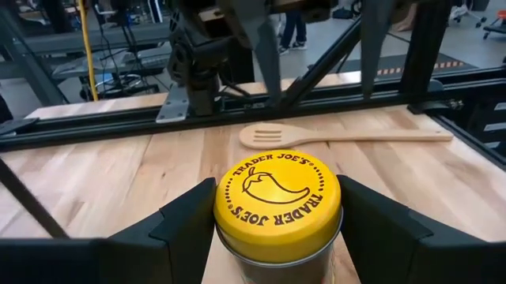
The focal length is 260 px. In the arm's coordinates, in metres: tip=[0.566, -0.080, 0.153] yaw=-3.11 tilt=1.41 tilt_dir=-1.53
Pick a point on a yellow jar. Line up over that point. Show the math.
Yellow jar: pixel (277, 207)
Spot straight below the gripper: (278, 189)
Offset right in the picture: about -0.002 m
Offset up in the picture: about -0.021 m
Picture right, in the arm's axes = (cos(yaw), sin(yaw)) = (cos(-3.11), sin(-3.11)) = (-1.000, -0.032)
Picture up, in the arm's axes = (-sin(yaw), cos(yaw)) = (0.032, -1.000)
Move = offset right * picture right + offset up * picture up = -0.002 * (-1.000, -0.032) + (-0.021) * (0.032, -1.000) = (0.001, 0.021) m
Target = tip + move = (0.566, -0.080) + (0.001, 0.021) = (0.567, -0.059) m
Length of the move = sqrt(0.001^2 + 0.021^2) = 0.021 m
Lined up before moving (within 0.02 m)? 0.021 >= 0.02, so no
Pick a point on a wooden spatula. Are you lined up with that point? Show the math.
Wooden spatula: pixel (340, 136)
Spot straight below the gripper: (278, 189)
Offset right in the picture: about 0.104 m
Offset up in the picture: about 0.247 m
Picture right, in the arm's axes = (cos(yaw), sin(yaw)) = (cos(-3.11), sin(-3.11)) = (-1.000, -0.032)
Picture up, in the arm's axes = (-sin(yaw), cos(yaw)) = (0.032, -1.000)
Move = offset right * picture right + offset up * picture up = 0.104 * (-1.000, -0.032) + 0.247 * (0.032, -1.000) = (-0.096, -0.250) m
Target = tip + move = (0.566, -0.080) + (-0.096, -0.250) = (0.470, -0.330) m
Length of the move = sqrt((-0.096)^2 + (-0.250)^2) = 0.268 m
Lined up (within 0.02 m)? 0.268 >= 0.02, so no
